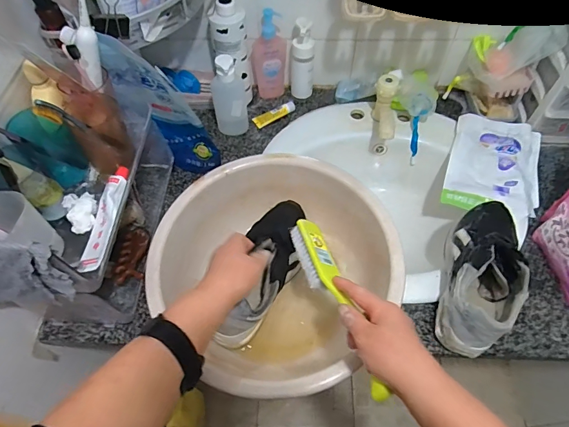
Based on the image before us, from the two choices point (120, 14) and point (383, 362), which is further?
point (120, 14)

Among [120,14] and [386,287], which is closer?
[386,287]

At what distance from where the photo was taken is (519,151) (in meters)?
0.744

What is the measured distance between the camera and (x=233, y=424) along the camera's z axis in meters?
1.173

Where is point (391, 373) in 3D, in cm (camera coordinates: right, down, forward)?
(9.7, 14.4, 34.4)

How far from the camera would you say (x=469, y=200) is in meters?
0.683

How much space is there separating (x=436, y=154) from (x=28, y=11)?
2.450ft

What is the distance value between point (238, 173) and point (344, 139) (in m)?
0.303

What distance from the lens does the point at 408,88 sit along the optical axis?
2.642 feet

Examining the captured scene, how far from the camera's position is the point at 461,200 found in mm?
684

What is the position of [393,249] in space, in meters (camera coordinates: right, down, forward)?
(0.144, 0.048, 0.506)

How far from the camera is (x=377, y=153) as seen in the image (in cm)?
81.2

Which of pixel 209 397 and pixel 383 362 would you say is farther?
pixel 209 397

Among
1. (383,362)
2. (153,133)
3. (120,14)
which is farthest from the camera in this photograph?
(153,133)

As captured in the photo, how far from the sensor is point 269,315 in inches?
22.89

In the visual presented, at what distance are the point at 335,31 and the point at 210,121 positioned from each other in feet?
1.040

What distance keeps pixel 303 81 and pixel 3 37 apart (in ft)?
1.710

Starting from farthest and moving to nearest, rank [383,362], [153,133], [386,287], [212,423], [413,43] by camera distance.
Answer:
[212,423]
[413,43]
[153,133]
[386,287]
[383,362]

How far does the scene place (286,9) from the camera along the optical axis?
732mm

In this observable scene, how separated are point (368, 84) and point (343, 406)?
38.29 inches

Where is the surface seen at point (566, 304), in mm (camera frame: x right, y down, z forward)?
(442, 143, 599)

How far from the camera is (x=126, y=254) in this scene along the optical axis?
24.64 inches

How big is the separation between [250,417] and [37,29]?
3.686 feet
